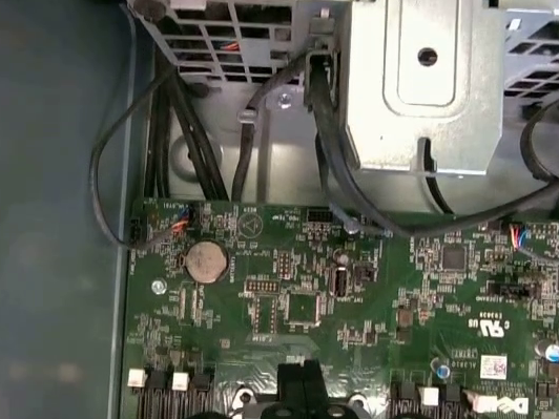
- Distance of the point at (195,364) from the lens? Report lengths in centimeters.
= 20.6
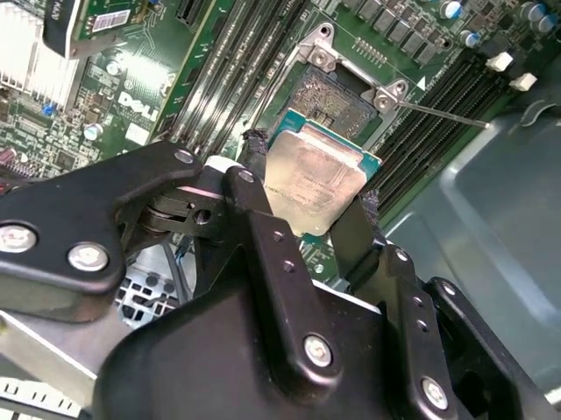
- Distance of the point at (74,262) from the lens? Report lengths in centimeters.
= 5.8
